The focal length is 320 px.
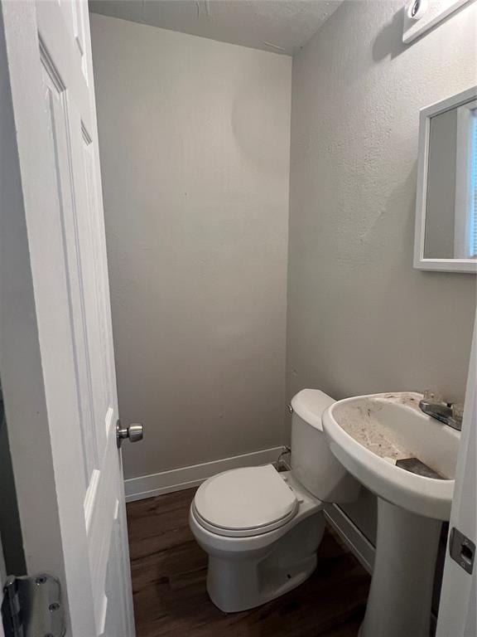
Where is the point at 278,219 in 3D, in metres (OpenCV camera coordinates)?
(0.24, -0.58, 1.90)

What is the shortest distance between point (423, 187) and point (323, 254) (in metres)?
0.60

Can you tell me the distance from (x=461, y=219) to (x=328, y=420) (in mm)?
718

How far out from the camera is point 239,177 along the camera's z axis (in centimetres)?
179

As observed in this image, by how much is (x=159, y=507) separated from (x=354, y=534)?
1.03 m

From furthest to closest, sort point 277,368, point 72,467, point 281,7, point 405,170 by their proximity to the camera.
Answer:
point 277,368, point 281,7, point 405,170, point 72,467

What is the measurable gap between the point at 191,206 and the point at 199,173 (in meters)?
0.18

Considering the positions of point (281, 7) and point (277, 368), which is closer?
point (281, 7)

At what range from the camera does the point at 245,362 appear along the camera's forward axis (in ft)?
6.47

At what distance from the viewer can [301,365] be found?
1.88m

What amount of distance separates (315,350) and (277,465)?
86 cm

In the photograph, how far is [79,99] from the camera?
1.92 feet

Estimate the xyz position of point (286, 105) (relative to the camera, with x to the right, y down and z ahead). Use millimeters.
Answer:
(269, -1178, 1802)

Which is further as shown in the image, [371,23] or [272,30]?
[272,30]

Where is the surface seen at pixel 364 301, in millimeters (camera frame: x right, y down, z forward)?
(536, -72, 1380)

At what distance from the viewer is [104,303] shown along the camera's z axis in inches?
33.0

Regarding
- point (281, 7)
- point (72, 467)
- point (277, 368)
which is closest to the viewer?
point (72, 467)

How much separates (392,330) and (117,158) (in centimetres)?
147

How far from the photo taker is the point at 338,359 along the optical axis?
1564mm

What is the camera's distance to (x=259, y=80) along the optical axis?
5.67 feet

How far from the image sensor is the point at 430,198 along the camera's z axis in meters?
1.05

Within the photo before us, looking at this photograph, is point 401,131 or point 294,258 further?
point 294,258

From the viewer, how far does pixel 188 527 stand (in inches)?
66.0
